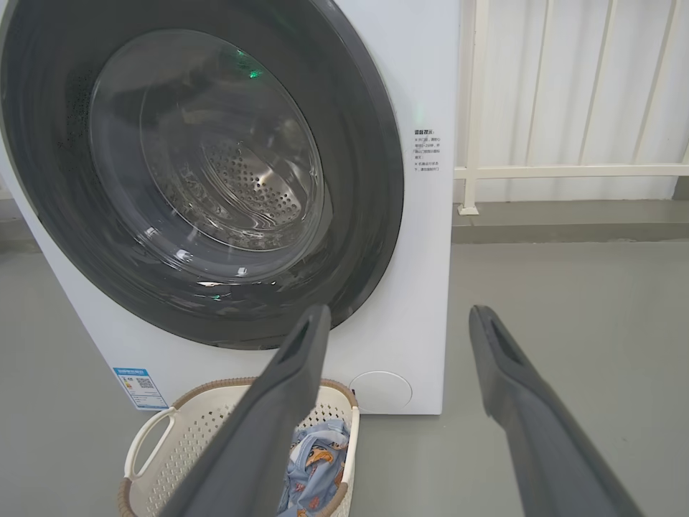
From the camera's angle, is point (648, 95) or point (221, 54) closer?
point (221, 54)

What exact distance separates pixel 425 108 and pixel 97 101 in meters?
0.37

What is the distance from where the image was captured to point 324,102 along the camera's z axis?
34.3cm

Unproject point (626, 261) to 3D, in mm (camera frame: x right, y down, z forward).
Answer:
(851, 10, 973)

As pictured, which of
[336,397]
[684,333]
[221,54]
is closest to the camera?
[221,54]

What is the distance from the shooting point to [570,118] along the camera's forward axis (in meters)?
1.06

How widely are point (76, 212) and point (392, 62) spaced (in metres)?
0.42

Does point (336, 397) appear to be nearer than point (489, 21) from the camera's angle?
Yes

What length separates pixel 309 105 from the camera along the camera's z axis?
353 mm

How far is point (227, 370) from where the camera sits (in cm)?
59.2

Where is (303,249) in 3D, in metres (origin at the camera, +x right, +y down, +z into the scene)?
(-0.053, -0.012, 0.479)

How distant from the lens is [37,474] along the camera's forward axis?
61.2 cm

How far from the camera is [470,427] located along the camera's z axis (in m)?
0.57

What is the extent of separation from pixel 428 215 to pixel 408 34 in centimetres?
18.6

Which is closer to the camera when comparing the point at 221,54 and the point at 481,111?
the point at 221,54

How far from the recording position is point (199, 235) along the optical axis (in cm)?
52.2

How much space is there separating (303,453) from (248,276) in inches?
9.71

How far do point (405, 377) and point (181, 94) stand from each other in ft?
1.58

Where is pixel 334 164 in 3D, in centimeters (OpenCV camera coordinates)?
(-1.1, -9.9, 37.7)

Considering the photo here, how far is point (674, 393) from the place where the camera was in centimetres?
56.4

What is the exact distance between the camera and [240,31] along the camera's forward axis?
13.15 inches

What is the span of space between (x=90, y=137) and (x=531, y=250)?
1122 millimetres

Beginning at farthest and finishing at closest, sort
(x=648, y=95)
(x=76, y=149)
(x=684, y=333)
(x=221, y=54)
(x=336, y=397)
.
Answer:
1. (x=648, y=95)
2. (x=684, y=333)
3. (x=336, y=397)
4. (x=76, y=149)
5. (x=221, y=54)
